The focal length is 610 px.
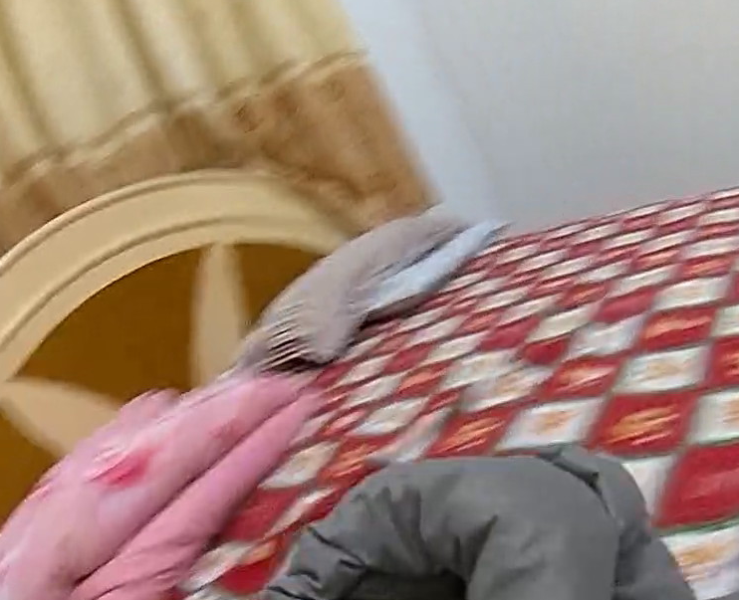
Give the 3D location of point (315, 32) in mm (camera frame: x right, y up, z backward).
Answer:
(-209, 847, -1801)

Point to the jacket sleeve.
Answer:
(529, 551)

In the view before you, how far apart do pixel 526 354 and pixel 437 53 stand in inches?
74.73

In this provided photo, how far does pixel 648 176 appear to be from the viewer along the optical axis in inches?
80.03

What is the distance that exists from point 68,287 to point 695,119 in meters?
1.936

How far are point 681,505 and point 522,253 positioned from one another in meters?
0.973

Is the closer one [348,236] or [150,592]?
[150,592]

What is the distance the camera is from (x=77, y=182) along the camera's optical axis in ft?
4.189

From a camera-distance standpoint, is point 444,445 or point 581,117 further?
point 581,117

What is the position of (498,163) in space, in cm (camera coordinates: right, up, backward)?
(49.0, 55.7, -238.2)

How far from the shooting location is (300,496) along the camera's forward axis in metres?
0.702

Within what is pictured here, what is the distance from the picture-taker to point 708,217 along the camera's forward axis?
39.66 inches

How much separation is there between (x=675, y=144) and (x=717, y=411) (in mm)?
1767

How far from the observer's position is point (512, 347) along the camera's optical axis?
0.818 metres

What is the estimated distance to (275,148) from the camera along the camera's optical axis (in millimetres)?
1696

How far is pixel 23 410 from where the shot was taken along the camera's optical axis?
1.055m

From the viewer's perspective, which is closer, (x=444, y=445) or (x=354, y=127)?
(x=444, y=445)

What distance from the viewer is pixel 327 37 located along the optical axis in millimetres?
1825
